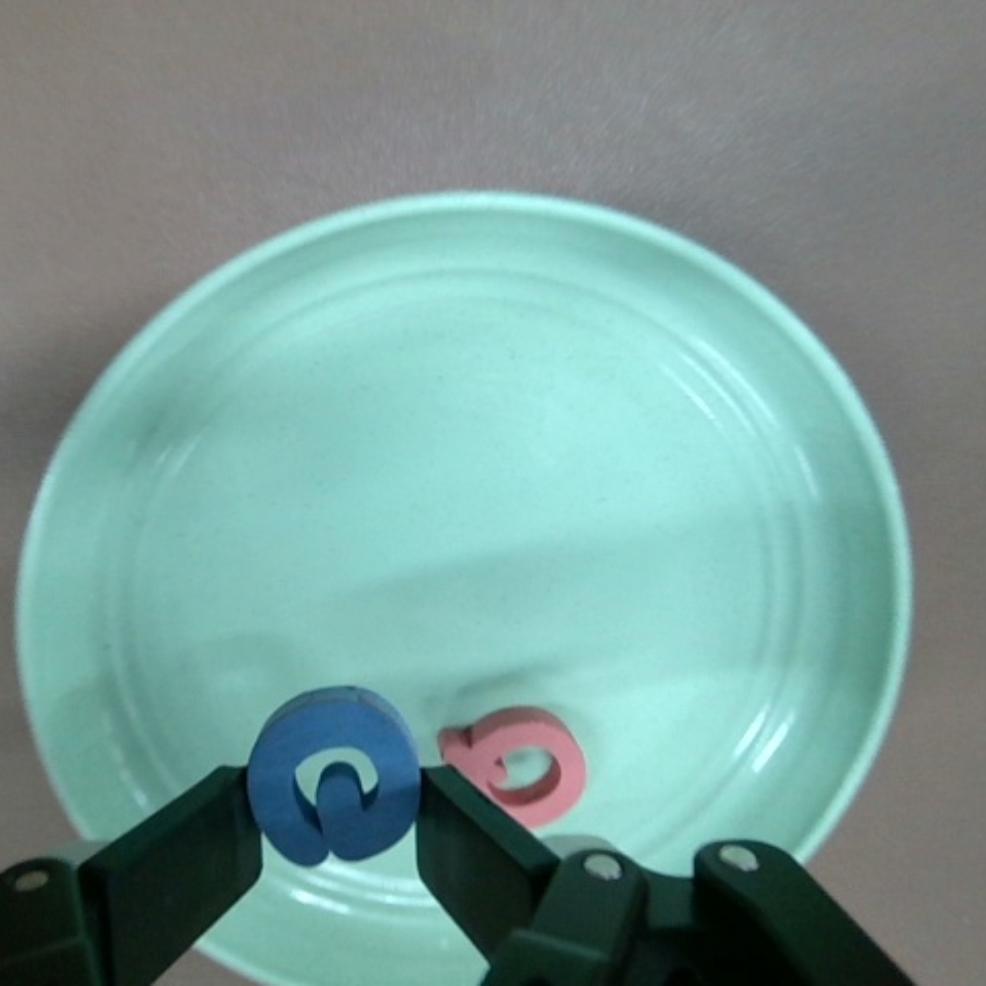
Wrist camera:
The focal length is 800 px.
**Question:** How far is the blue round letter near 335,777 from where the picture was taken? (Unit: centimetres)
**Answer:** Maybe 14.6 centimetres.

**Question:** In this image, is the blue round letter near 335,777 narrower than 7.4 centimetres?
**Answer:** yes

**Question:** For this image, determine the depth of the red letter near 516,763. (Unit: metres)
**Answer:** The depth is 0.209 metres.

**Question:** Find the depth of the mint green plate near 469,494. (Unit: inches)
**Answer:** About 7.6 inches.

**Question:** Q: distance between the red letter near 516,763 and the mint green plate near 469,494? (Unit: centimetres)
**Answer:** Roughly 7.4 centimetres.

